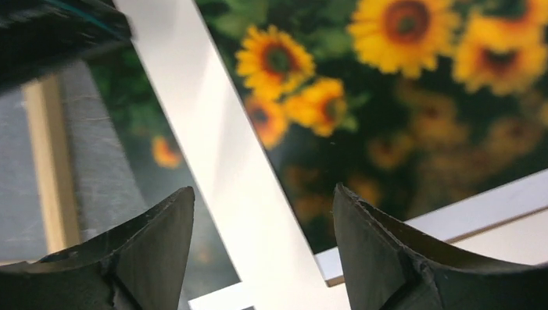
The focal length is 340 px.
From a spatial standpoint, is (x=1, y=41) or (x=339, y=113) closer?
(x=1, y=41)

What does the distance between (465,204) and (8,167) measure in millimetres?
325

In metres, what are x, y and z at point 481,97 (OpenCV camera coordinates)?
(0.110, -0.030, 0.180)

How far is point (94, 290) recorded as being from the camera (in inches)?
2.45

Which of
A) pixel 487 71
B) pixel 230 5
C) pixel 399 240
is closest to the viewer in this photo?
pixel 399 240

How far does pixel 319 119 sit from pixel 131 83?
130mm

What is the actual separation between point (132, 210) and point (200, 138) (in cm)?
7.5

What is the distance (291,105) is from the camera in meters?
0.204

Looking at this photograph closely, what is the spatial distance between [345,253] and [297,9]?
0.143 meters

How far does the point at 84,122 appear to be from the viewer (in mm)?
242

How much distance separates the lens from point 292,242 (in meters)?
0.209

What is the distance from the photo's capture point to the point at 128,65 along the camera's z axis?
0.747ft

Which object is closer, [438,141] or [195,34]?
[438,141]

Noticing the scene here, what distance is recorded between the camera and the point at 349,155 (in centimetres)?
19.8

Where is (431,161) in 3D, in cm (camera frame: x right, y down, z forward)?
(8.6, 0.3, 18.8)

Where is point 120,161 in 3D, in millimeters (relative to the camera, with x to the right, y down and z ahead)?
(-109, 4, 237)

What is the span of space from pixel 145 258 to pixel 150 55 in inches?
6.78

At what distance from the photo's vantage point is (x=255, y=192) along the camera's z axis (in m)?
0.213

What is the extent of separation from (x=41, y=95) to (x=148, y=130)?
82 mm

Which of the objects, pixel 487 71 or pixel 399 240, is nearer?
pixel 399 240

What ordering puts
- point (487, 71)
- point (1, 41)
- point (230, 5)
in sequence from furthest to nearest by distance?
point (230, 5) → point (487, 71) → point (1, 41)

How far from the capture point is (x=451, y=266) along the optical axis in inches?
2.51

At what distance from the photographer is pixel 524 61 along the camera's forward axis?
0.572ft
